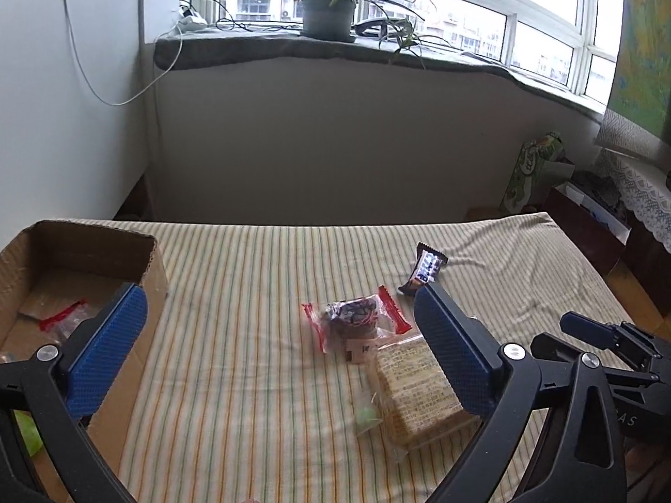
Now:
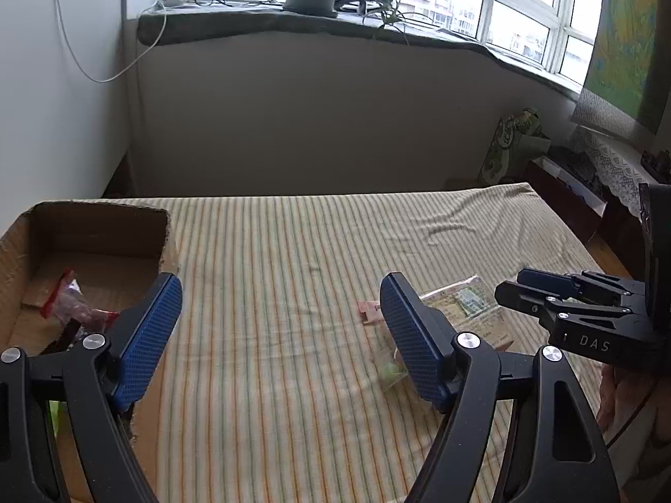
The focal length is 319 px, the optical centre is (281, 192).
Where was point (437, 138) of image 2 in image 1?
[457, 166]
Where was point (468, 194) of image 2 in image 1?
[481, 226]
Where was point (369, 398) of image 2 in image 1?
[340, 441]
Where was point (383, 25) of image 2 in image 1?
[399, 49]
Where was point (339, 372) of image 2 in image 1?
[313, 411]
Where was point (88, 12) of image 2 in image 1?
[102, 36]
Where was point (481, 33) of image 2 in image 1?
[505, 55]
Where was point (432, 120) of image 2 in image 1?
[451, 147]
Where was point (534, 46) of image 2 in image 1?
[559, 67]
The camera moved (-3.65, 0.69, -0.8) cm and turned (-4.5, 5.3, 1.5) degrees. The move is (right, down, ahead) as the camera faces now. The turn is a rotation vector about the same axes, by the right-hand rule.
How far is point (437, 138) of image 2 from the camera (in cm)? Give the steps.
In image 1: (457, 166)
Lens distortion: too large to triangulate
Depth by eye ~ 85.7 cm
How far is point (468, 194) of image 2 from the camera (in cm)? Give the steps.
In image 1: (481, 226)
Lens distortion: too large to triangulate
Depth by eye ~ 43.9 cm
